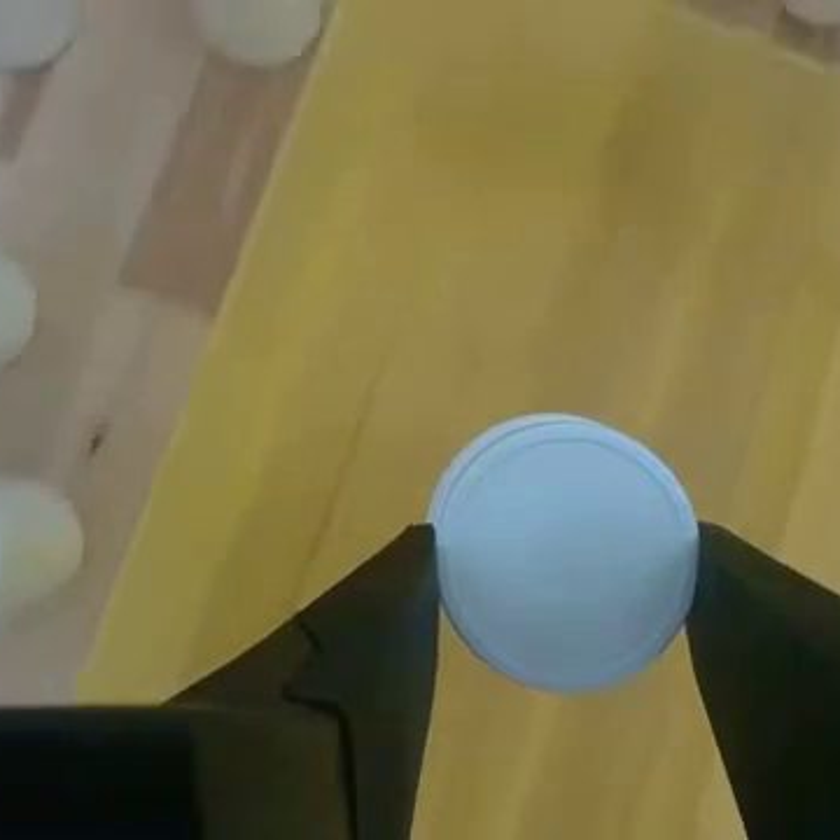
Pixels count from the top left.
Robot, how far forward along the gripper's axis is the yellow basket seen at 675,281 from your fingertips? About 160 millimeters.
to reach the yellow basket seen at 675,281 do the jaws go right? yes
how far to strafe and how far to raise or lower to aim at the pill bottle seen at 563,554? Adjust 1 millimeter to the left and 4 millimeters up.
